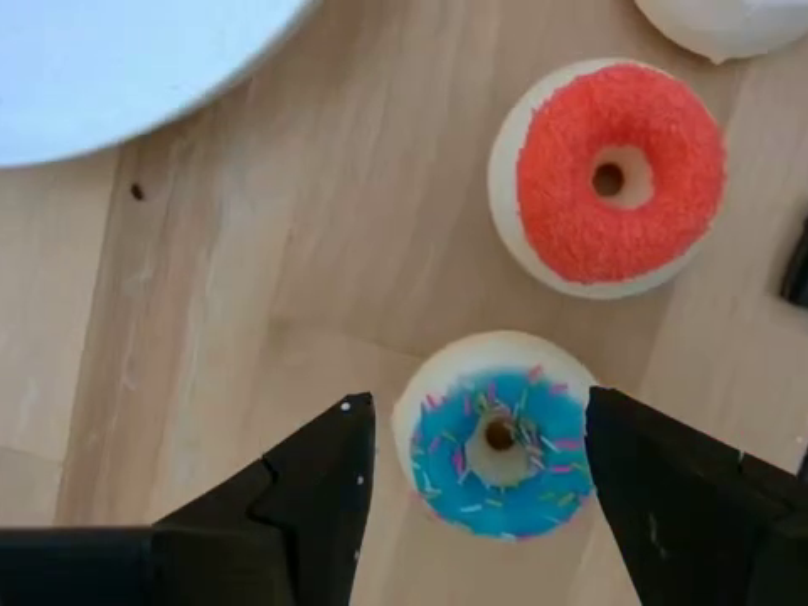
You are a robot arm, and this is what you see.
I need to move sideways to line up with the white plate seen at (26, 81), and the move is 104 millimeters left.
The gripper, to aim squarely at the white plate, must move in the image up.
From the lens, the white plate is about 126 millimeters away.
